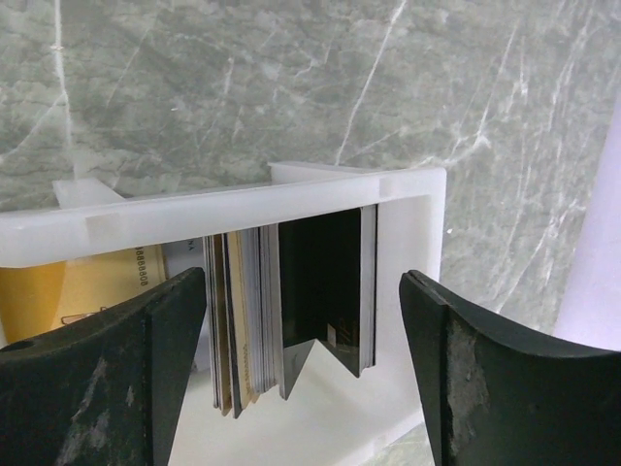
Q1. Where along the depth axis is the surface at (358, 190), counting from the camera? A rough figure will do. Tell me briefly.
A1. Maybe 128 millimeters.

Q2. From where this photo was taken, how far away is the surface at (584, 128)? A rough figure will do. Tell me briefly.
A2. 406 millimeters from the camera.

Q3. Kindly provide the distance between the surface at (358, 190) and the surface at (261, 114). A rough figure will do. Tell me briefly.
A3. 83 millimeters

Q4. What's the distance to the surface at (317, 416) from the camera position? A rough figure will do. Tell me briefly.
A4. Somewhere near 169 millimeters.

Q5. What depth would a depth sensor at the camera report for the surface at (261, 114)? A rough figure will do. Tell me briefly.
A5. It's roughly 186 millimeters from the lens.

